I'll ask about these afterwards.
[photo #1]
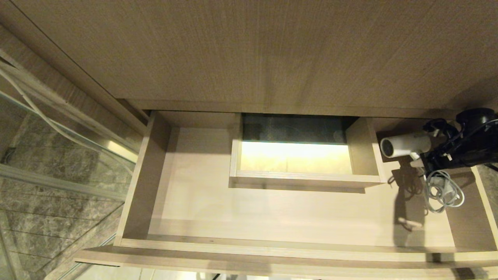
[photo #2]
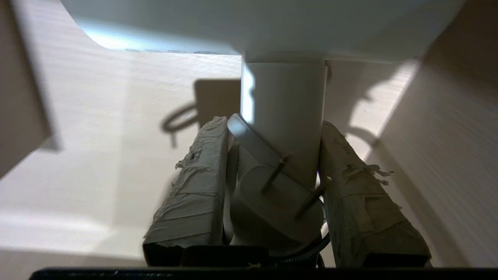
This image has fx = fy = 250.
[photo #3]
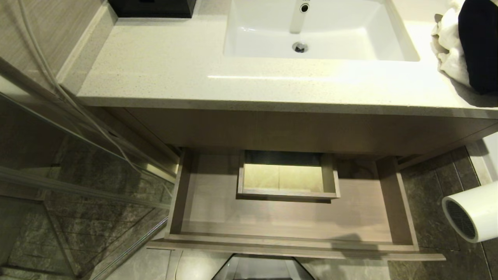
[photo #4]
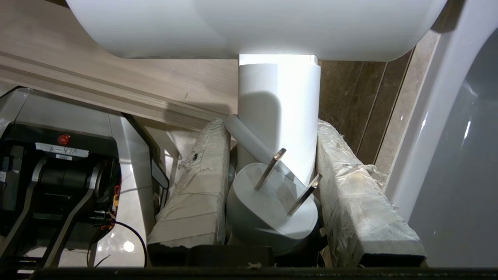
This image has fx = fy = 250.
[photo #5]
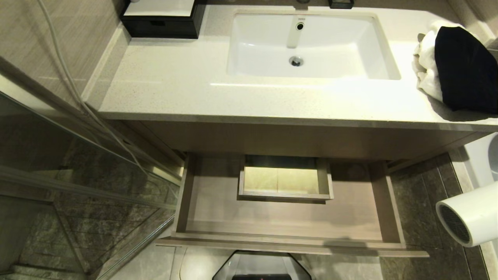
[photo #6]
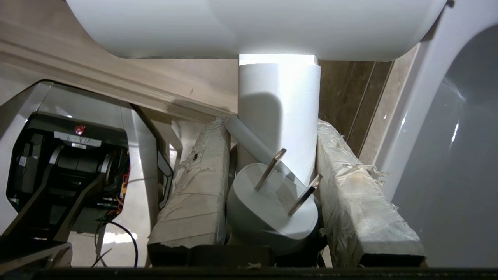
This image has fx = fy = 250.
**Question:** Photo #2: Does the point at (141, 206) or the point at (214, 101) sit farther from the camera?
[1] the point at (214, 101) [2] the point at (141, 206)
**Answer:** 2

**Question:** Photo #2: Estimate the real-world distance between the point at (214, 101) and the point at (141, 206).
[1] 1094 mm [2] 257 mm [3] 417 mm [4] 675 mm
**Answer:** 2

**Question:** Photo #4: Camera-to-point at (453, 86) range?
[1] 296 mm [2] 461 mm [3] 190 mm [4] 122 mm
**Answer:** 2

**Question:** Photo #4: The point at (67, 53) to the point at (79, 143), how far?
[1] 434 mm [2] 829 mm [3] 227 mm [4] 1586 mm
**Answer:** 3

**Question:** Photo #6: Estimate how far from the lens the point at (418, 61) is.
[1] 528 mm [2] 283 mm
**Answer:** 1

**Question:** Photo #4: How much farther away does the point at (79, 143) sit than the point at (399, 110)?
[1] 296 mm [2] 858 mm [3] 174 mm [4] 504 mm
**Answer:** 3

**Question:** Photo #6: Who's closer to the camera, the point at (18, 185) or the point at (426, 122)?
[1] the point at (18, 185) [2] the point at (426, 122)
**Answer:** 2

